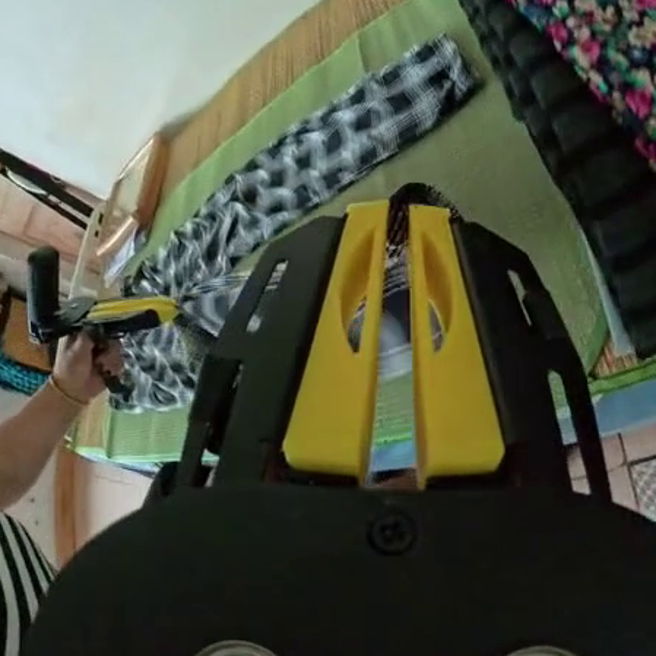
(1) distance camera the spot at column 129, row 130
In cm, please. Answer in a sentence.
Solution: Measured from the camera, the spot at column 129, row 130 is 125.3 centimetres away.
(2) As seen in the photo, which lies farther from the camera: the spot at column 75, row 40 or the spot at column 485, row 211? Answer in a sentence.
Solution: Of the two, the spot at column 75, row 40 and the spot at column 485, row 211, the farther is the spot at column 75, row 40.
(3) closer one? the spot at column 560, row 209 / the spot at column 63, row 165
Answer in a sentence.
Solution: Between the spot at column 560, row 209 and the spot at column 63, row 165, the lens is nearest to the spot at column 560, row 209.
